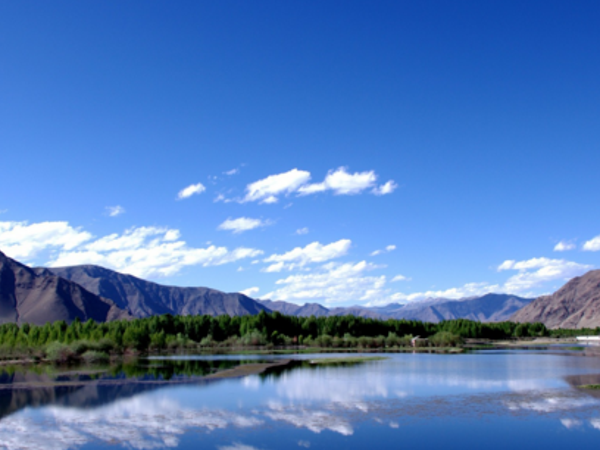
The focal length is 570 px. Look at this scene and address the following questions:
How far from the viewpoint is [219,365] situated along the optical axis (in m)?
70.7

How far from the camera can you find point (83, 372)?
59.1 metres

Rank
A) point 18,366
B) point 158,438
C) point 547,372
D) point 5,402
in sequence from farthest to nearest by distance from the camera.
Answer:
point 18,366 > point 547,372 > point 5,402 > point 158,438

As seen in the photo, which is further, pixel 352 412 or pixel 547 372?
pixel 547 372

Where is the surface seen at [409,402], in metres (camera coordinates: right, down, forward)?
(6.61, 10.80, 34.09)

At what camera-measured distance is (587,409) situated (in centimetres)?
3014

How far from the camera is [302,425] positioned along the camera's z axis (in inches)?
1042

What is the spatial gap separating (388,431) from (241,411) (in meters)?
10.1

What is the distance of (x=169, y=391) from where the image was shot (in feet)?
135

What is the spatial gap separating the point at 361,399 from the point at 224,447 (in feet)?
51.8

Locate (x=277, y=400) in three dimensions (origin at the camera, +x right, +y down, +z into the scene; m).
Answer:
(-1.49, 11.38, 35.97)

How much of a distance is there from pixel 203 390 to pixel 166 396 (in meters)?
4.14

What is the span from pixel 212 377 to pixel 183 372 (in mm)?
6648

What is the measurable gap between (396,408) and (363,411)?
7.08ft

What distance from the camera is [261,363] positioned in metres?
71.8

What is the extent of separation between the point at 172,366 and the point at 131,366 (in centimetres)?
520

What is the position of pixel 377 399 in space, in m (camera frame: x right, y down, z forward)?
(4.89, 11.18, 35.81)

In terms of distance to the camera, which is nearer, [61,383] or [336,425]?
[336,425]

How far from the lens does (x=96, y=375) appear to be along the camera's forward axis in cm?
5512

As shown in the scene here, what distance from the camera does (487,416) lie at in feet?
93.5

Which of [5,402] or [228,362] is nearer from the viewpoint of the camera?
[5,402]

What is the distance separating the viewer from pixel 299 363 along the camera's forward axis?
235 ft

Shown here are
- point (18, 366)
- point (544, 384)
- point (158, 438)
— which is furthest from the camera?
point (18, 366)
